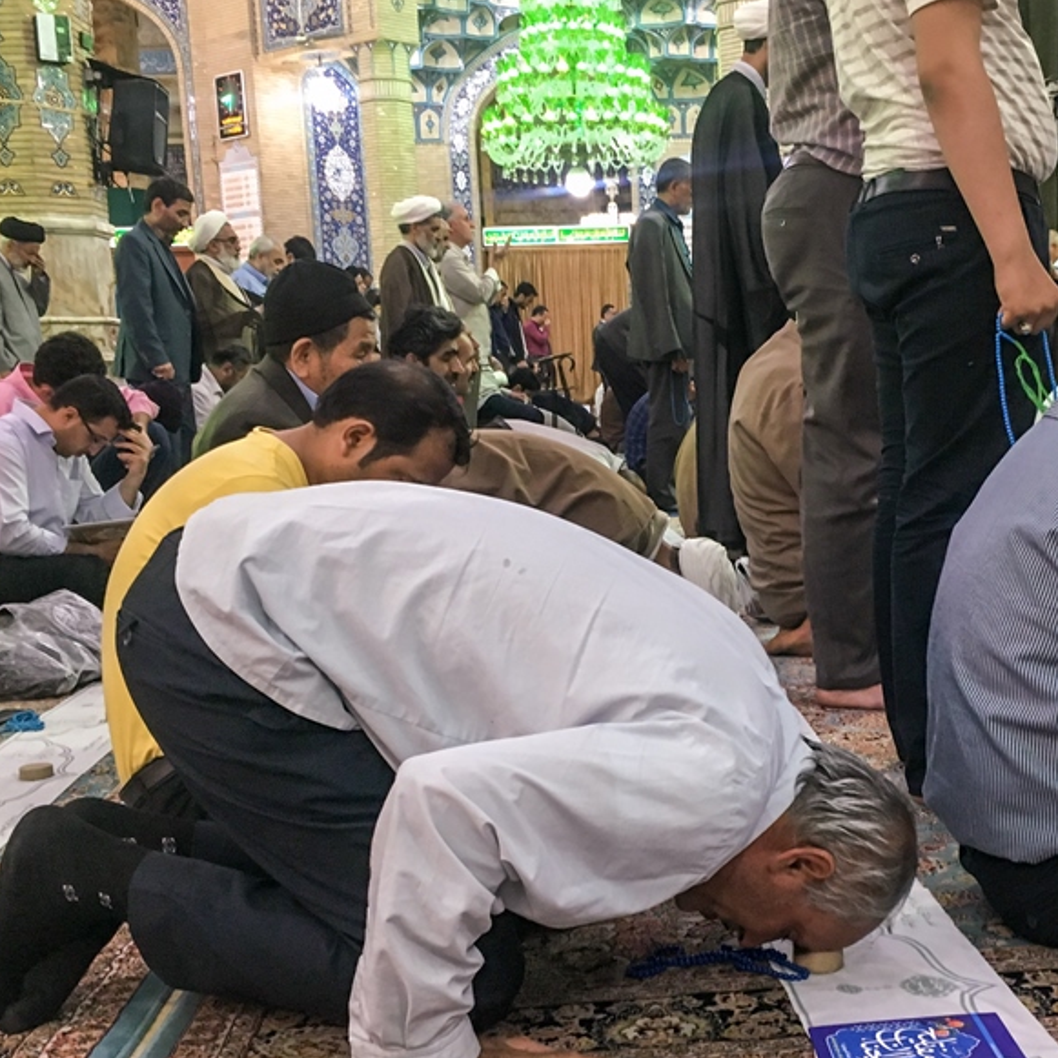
Figure out the length of the black trousers at pixel (929, 414). Use metres. A rough figure will do. 0.9 m
the depth at the black trousers at pixel (929, 414)? Use metres. A rough figure will do. 3.0 m
